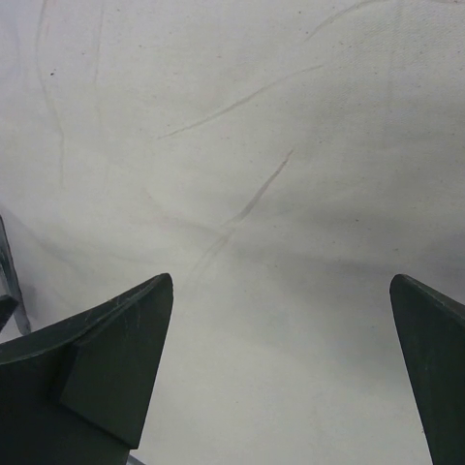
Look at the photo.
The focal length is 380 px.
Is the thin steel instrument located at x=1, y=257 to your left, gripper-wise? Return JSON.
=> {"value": true}
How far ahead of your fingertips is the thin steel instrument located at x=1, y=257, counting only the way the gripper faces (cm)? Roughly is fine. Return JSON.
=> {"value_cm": 12}
